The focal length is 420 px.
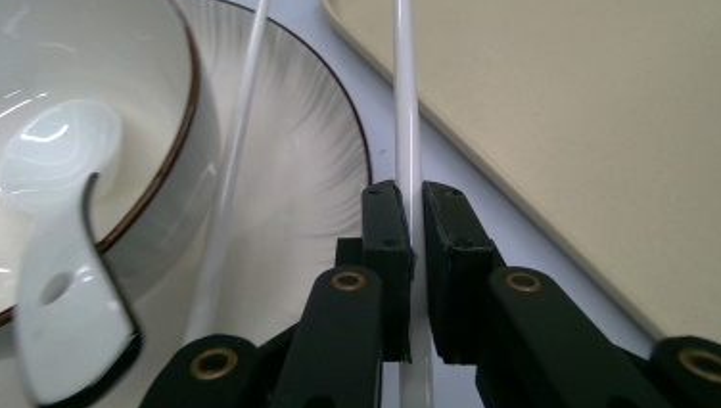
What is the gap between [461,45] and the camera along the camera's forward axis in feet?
0.655

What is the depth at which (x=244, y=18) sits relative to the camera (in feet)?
0.560

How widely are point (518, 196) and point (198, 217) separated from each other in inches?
4.65

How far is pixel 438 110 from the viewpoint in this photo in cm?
17.8

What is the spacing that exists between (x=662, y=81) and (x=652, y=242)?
8.3cm

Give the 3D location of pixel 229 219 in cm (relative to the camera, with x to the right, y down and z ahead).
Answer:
(-5.1, 0.6, 16.4)

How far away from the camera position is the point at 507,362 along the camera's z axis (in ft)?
0.217

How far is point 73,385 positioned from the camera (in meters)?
0.064

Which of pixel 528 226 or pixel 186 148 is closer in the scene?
pixel 186 148

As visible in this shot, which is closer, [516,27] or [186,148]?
[186,148]

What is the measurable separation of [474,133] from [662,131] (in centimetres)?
8.6

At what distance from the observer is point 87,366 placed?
6.6 centimetres

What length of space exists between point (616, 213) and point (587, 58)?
80 mm

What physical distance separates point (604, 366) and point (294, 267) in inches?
4.77

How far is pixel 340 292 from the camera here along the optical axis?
6.9 centimetres

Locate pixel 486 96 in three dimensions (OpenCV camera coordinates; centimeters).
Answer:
(5.7, -4.9, 18.8)

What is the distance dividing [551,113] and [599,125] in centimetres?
2.2

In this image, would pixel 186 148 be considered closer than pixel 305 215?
Yes

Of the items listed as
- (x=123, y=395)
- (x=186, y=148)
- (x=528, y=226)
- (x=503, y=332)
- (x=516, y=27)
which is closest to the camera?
(x=503, y=332)

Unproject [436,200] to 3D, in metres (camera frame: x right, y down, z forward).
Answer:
(0.017, -0.001, 0.093)

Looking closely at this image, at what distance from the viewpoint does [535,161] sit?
0.578ft

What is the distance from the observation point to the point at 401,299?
0.077 meters

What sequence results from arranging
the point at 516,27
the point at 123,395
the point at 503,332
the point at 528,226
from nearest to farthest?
the point at 503,332, the point at 123,395, the point at 528,226, the point at 516,27
